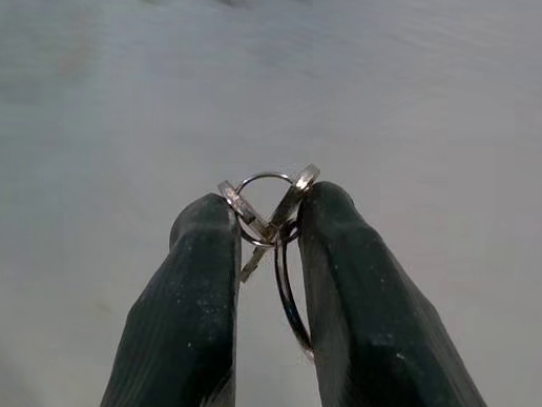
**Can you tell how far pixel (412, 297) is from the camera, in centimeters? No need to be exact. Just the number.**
7

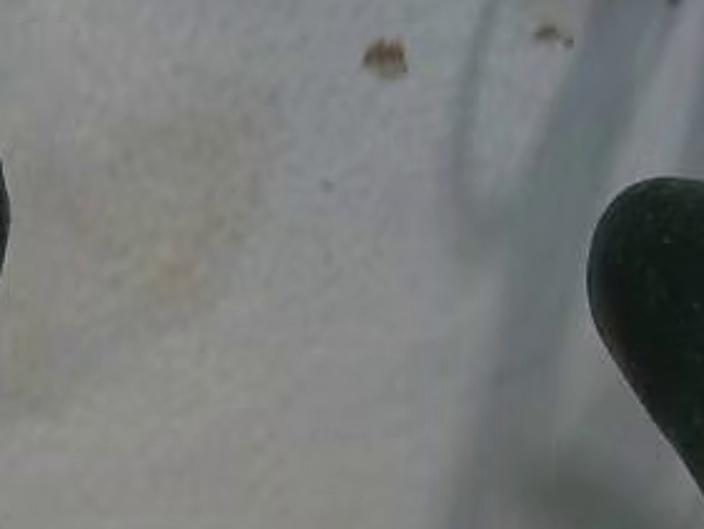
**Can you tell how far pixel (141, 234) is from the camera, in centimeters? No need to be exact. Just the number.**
17

